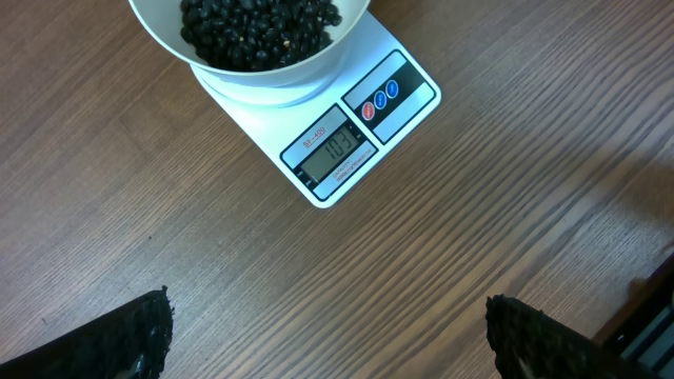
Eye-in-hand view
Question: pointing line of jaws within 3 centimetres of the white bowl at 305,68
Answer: no

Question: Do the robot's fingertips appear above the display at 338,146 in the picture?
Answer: no

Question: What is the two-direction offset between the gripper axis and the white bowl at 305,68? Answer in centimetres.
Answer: left 2.1 centimetres, then up 4.5 centimetres

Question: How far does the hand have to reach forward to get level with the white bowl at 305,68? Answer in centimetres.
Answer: 16.9 centimetres

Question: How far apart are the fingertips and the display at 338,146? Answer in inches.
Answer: 8.3 inches

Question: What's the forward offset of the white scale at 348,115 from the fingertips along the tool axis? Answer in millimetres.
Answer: 222 millimetres

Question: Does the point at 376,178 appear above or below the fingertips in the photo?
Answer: above

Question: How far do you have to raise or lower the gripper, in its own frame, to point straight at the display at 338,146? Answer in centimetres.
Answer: down 2.3 centimetres

